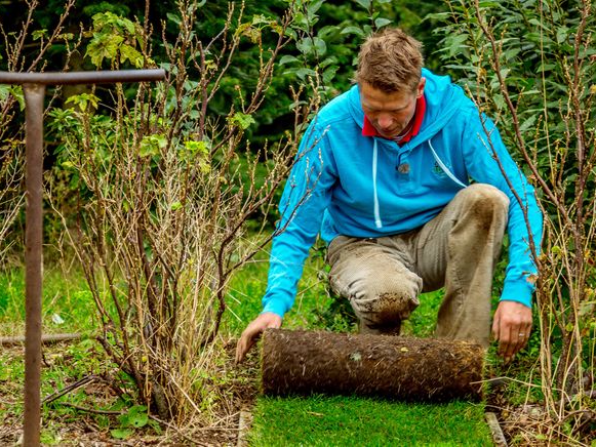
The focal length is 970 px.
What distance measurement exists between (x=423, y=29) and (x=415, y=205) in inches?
231

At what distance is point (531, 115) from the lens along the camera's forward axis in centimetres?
425

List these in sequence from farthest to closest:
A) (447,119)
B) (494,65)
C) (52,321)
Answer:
(52,321), (447,119), (494,65)

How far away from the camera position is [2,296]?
512 centimetres

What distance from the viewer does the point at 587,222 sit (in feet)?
13.3

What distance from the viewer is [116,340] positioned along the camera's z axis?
341cm

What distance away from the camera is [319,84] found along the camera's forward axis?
4477 millimetres

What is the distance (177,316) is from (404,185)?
1.30 metres

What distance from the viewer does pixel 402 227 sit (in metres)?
4.34

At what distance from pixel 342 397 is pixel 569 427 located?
91cm

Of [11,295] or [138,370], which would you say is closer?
[138,370]

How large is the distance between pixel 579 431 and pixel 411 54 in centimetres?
160

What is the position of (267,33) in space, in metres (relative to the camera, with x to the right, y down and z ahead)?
(-0.22, -1.35, 6.86)

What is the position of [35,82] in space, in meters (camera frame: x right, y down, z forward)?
(-0.63, -0.34, 2.32)

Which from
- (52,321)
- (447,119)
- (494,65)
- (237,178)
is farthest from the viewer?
(237,178)

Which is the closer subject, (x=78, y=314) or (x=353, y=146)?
(x=353, y=146)

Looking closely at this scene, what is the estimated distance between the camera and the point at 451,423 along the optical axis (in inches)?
140

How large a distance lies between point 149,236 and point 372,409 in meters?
1.08

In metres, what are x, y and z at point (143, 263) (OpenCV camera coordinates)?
(-0.54, 0.14, 3.38)

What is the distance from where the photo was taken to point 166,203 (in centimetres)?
340

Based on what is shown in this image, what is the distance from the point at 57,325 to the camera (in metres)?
4.76

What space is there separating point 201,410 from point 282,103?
12.2 feet

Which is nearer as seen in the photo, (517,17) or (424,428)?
(424,428)
